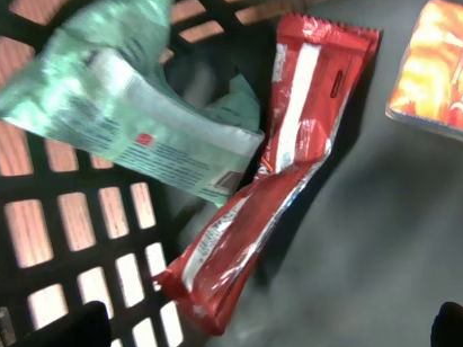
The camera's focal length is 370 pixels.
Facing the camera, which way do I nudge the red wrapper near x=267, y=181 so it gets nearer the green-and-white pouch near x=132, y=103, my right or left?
Right.
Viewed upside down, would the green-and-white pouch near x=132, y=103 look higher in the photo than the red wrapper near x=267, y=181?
No.
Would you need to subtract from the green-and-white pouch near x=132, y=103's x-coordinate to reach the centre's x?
No.
